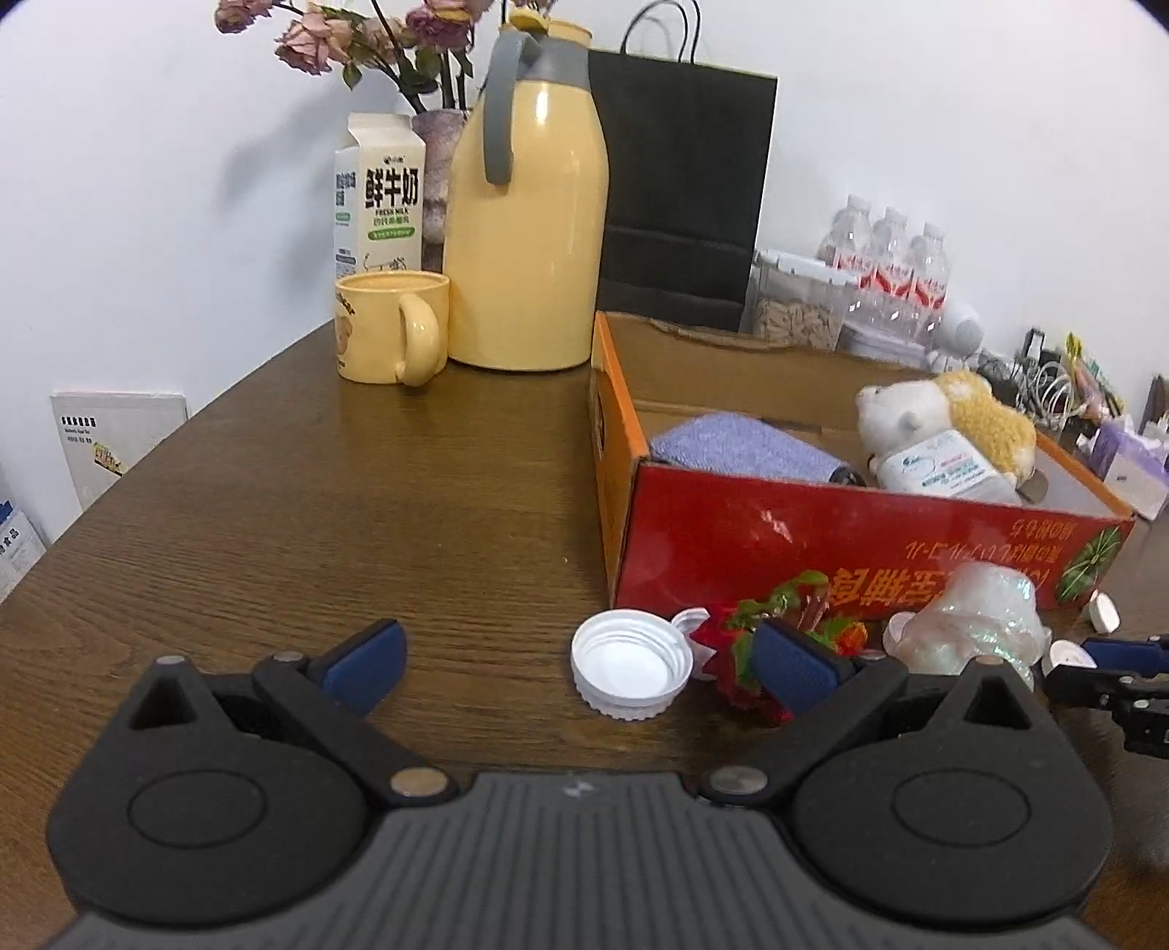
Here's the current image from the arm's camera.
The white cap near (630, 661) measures 3.9 cm across.
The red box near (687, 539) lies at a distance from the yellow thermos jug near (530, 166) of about 32.3 cm.
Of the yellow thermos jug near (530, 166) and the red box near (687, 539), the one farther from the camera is the yellow thermos jug.
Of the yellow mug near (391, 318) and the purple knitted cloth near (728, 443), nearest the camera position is the purple knitted cloth.
